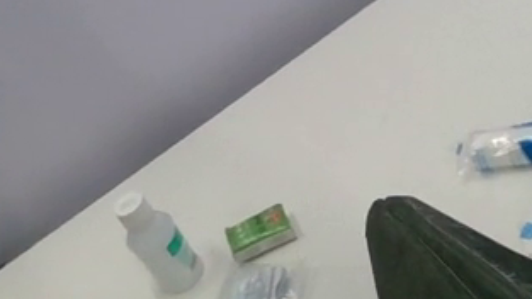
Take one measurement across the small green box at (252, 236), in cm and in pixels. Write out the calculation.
True span ≈ 5.7 cm
Edge pixels: (230, 247), (289, 220)
Span in pixels = √((289 − 230)² + (247 − 220)²) = 65 px
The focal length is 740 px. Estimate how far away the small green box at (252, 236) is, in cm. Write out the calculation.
Distance from the camera = focal length × true span ÷ span in pixels = 740 × 5.7 ÷ 65 = 64.9 cm
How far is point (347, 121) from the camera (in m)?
0.737
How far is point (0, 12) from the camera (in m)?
0.793
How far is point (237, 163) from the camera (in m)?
0.773
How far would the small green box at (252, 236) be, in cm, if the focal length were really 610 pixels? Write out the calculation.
Distance from the camera = focal length × true span ÷ span in pixels = 610 × 5.7 ÷ 65 = 53.5 cm
